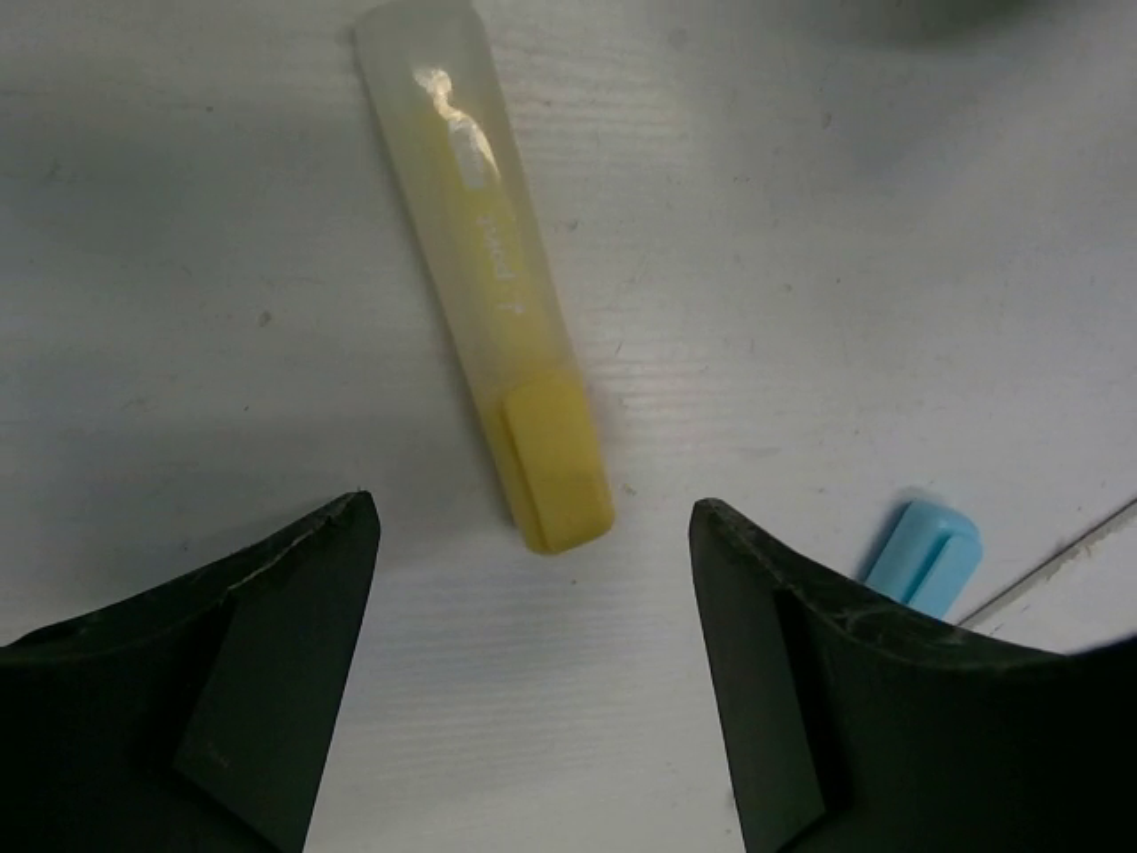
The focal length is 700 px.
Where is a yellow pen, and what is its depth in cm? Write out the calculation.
Position in the image: (489, 285)
Endpoints: (436, 289), (546, 256)
Apparent span = sqrt((546 - 436)^2 + (289 - 256)^2) = 115 px
True span ≈ 2.5 cm
Distance from the camera = focal length * true span / apparent span = 700 * 2.5 / 115 = 15.2 cm
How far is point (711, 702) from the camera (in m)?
0.213
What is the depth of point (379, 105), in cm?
13.5
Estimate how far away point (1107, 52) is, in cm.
17.4
